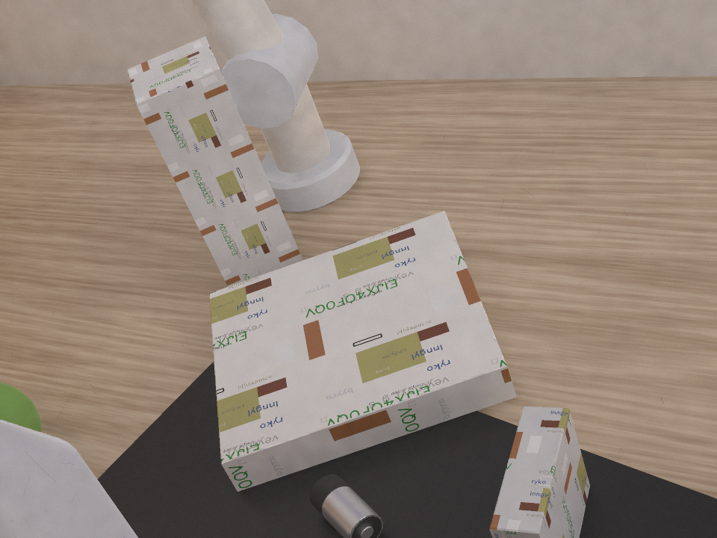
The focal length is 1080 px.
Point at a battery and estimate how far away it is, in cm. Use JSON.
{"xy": [345, 509], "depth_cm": 69.8}
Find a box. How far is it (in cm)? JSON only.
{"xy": [542, 479], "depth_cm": 60.6}
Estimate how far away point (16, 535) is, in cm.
45.4
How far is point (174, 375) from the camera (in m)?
0.899
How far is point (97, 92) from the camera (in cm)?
137.9
